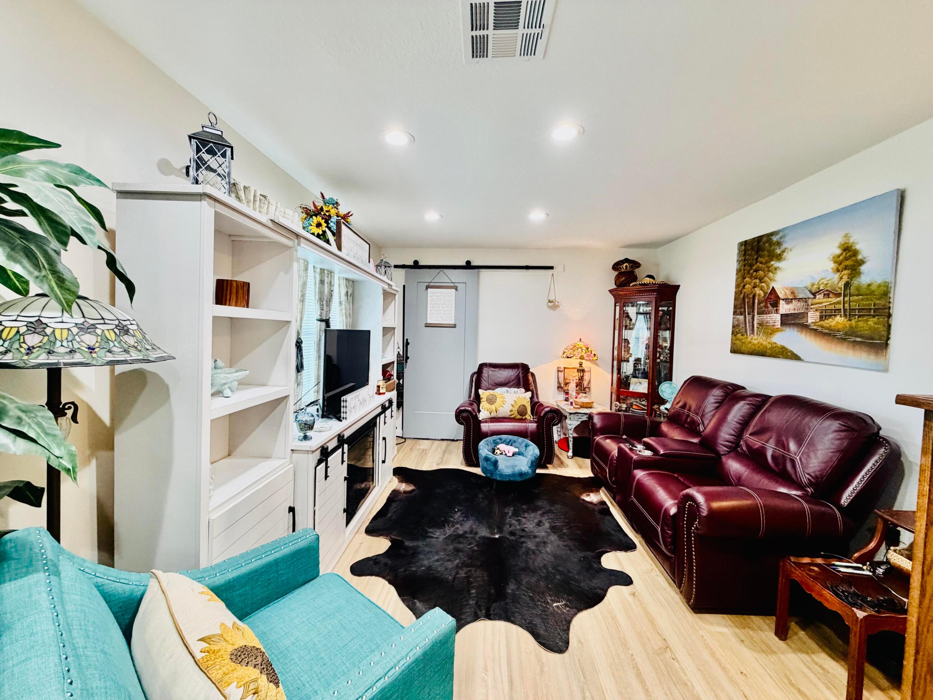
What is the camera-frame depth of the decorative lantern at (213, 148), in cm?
140.2
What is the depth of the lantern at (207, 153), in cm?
140.2
